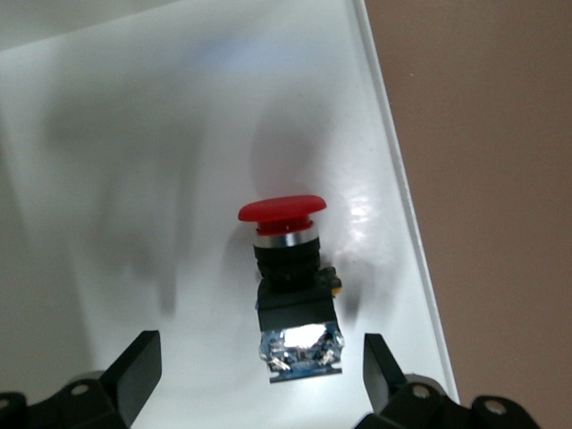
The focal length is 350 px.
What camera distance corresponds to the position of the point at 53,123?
0.172 metres

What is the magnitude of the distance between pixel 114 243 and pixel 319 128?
4.67 inches

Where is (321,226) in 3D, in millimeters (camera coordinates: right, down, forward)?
(16, 5, 172)

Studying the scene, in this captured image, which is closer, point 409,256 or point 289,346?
point 289,346

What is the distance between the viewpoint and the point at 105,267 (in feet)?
0.581

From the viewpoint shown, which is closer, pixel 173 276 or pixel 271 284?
pixel 271 284

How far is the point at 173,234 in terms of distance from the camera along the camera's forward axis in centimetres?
17.5

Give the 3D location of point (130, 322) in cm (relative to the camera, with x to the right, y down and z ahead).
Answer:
(-8.2, 5.5, 17.9)

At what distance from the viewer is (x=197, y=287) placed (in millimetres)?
177

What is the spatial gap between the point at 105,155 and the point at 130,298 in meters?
0.074

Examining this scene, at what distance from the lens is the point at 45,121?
172mm

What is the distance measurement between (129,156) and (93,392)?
0.359 feet

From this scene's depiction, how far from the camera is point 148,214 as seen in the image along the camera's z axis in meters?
0.174

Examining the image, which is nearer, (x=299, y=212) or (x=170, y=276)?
(x=299, y=212)

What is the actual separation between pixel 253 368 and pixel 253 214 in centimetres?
8.7

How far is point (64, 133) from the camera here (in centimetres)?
17.2

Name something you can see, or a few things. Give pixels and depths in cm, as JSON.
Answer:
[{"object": "drawer floor", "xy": [134, 179], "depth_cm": 17.3}]

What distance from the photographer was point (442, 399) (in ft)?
0.336
